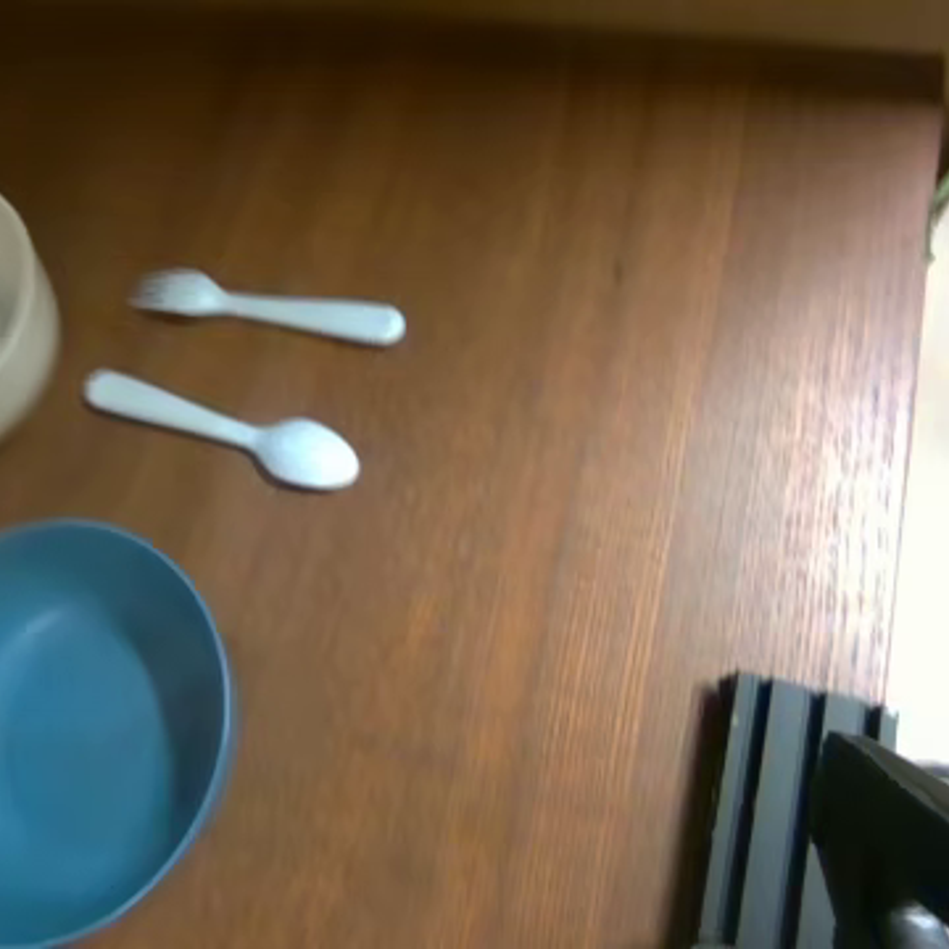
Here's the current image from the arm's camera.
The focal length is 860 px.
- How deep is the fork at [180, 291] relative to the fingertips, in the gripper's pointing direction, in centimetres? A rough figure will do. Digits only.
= 39
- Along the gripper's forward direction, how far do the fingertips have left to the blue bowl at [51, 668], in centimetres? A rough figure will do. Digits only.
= 26
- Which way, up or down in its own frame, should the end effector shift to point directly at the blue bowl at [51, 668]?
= down
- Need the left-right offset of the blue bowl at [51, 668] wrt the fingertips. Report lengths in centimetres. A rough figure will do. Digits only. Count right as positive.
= -15
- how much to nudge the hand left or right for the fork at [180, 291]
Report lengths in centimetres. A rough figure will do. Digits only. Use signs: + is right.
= -10
